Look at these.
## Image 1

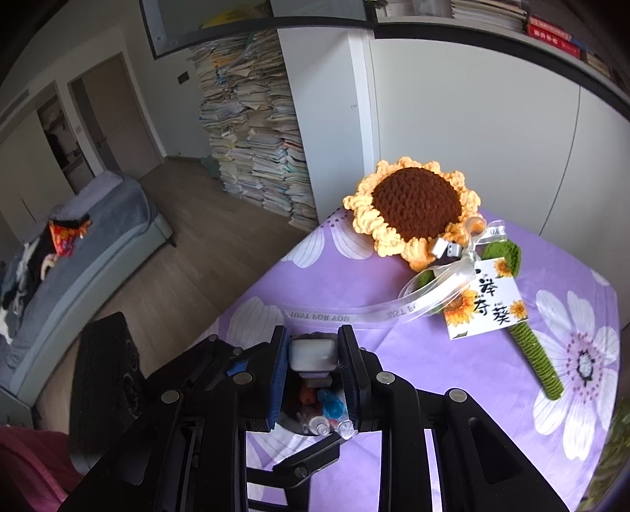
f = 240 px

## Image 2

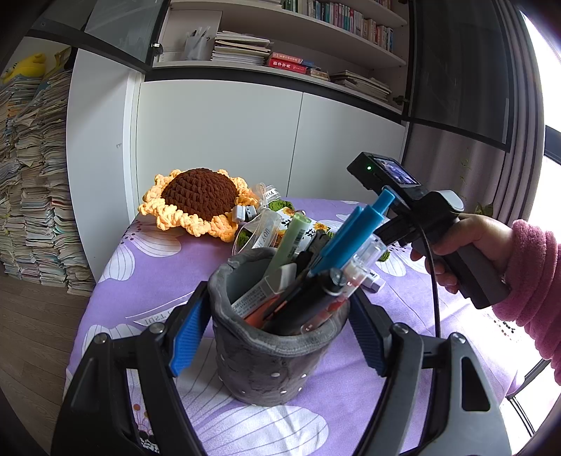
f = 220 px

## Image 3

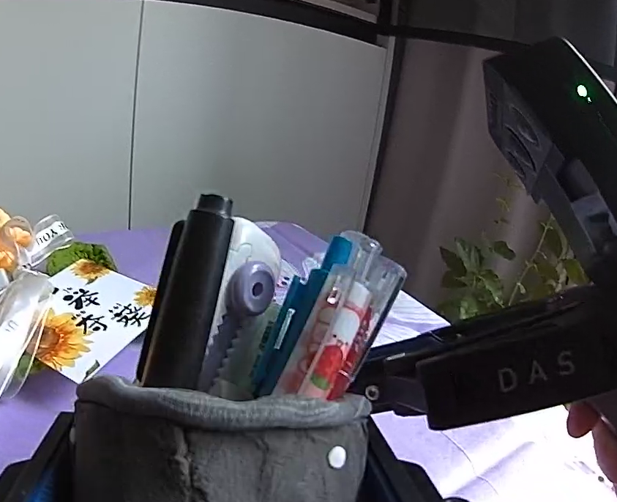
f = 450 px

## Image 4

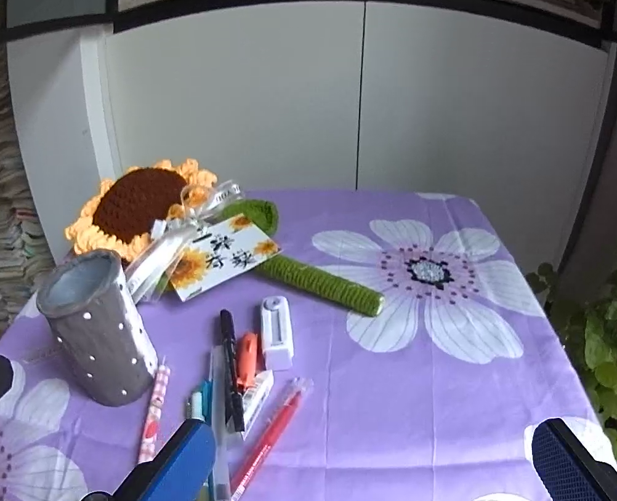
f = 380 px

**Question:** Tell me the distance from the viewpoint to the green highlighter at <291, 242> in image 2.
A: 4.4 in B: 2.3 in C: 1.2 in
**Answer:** A

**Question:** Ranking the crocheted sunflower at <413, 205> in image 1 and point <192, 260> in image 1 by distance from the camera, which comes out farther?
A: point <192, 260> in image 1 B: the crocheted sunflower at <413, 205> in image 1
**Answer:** A

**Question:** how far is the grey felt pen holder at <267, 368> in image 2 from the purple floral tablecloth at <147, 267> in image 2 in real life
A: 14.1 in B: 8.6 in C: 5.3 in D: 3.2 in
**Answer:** B

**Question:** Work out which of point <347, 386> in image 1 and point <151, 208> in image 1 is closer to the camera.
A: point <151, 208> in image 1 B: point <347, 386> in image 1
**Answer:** B

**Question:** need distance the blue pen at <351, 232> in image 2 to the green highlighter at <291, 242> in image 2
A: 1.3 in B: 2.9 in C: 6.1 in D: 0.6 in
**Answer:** A

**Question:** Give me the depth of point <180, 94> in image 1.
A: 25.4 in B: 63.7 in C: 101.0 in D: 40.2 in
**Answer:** B

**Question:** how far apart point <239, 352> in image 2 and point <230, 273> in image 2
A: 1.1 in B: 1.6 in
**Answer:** B

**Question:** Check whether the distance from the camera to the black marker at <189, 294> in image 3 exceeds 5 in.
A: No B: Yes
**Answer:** A

